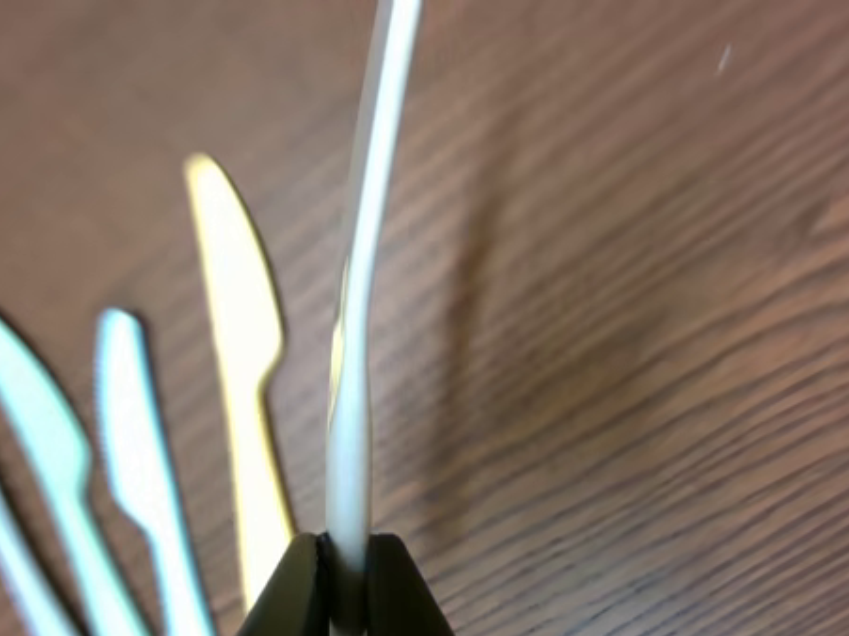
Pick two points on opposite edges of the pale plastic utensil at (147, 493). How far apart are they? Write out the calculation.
Real span ≈ 2.4 cm
Edges: (114, 502), (175, 487)
Span in the image = √((175 - 114)² + (502 - 487)²) = 63 px
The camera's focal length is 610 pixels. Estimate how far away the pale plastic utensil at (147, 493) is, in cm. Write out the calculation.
Depth = focal length × real span / span in the image = 610 × 2.4 / 63 = 23.2 cm
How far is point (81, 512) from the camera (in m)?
0.228
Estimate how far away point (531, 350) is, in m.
0.203
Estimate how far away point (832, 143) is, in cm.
18.7
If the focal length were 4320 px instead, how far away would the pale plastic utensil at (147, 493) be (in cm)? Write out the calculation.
Depth = focal length × real span / span in the image = 4320 × 2.4 / 63 = 164.6 cm
